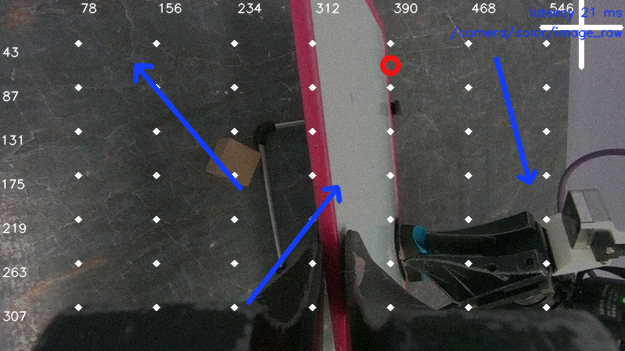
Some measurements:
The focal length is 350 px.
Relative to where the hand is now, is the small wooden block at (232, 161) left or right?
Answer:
left
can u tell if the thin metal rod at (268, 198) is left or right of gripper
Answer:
left
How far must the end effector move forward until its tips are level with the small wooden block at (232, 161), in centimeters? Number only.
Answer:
11.7
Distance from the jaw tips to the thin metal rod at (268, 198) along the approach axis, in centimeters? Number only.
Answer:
12.7
